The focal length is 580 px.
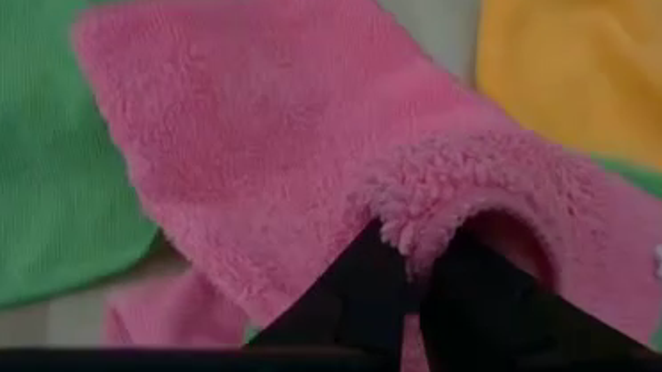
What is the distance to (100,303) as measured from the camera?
0.727ft

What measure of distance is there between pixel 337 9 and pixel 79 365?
10.23 inches

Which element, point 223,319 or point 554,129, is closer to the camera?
point 223,319

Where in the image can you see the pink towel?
(276, 120)

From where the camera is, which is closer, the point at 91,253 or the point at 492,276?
the point at 492,276

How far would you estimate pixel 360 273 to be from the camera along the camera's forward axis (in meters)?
0.078

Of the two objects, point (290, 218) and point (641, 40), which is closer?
point (290, 218)

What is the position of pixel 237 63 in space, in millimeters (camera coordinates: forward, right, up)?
(237, -38, 51)

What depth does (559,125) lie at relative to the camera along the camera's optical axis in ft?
0.847

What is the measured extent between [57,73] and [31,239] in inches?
2.63

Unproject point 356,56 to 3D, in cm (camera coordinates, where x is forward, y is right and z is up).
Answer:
(26.7, 1.2, 6.1)

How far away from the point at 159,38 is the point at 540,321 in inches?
7.65

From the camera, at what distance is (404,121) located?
24.4 centimetres

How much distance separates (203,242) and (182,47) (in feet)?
0.257

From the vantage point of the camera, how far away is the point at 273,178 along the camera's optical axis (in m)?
0.225

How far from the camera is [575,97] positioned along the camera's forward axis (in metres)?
0.263

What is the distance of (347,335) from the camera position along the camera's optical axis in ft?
0.204

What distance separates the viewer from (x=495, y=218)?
9.9cm
